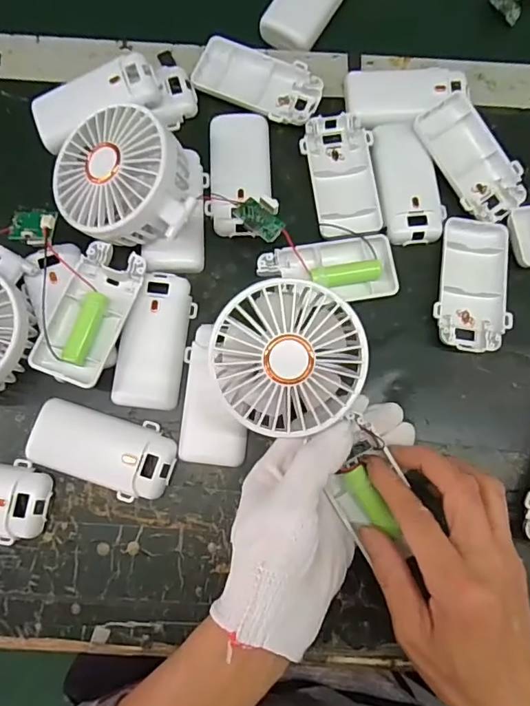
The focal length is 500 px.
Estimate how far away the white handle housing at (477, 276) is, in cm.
35.2
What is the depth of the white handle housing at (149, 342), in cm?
33.8
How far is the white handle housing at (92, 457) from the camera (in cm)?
32.6
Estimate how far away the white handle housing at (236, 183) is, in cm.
36.6
